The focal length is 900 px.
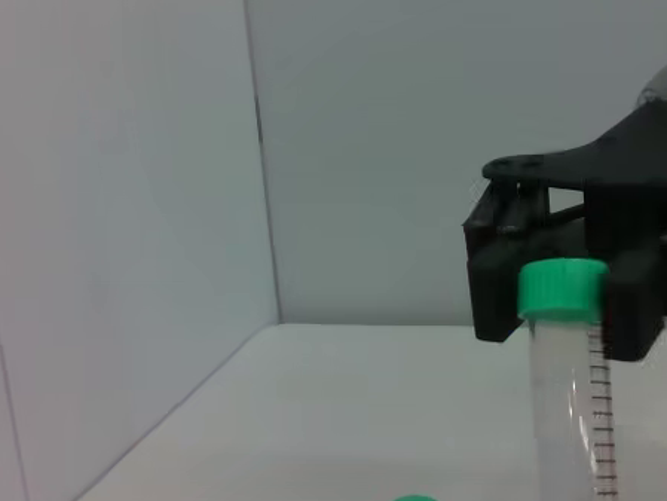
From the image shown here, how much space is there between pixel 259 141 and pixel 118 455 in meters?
0.35

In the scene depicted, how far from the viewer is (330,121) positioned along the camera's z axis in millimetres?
859

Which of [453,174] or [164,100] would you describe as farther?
[453,174]

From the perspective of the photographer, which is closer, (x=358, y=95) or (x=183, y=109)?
(x=183, y=109)

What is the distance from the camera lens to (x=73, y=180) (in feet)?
1.94

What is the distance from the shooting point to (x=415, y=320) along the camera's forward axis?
889mm

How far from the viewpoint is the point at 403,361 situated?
780 millimetres

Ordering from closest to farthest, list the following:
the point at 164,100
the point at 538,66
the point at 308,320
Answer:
the point at 164,100 < the point at 538,66 < the point at 308,320

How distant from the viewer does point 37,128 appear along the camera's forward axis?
556mm

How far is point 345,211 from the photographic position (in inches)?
34.64

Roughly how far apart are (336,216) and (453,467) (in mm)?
346

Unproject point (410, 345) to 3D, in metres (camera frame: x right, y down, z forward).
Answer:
(0.070, 0.086, 0.819)

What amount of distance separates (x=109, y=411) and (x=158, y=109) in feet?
0.74

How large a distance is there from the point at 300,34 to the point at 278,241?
0.20m

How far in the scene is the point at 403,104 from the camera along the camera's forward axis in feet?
2.74

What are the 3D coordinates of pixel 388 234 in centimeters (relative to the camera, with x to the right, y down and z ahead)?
(5.3, -1.6, 87.4)

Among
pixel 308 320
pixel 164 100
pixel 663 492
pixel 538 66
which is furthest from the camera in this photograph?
pixel 308 320

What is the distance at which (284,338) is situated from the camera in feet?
2.83

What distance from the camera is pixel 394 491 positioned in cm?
57.2

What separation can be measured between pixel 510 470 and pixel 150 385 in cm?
27.2

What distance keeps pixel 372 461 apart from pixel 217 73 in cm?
37.0

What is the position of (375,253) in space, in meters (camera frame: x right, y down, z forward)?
(0.041, 0.003, 0.882)

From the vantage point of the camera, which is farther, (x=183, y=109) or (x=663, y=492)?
(x=183, y=109)
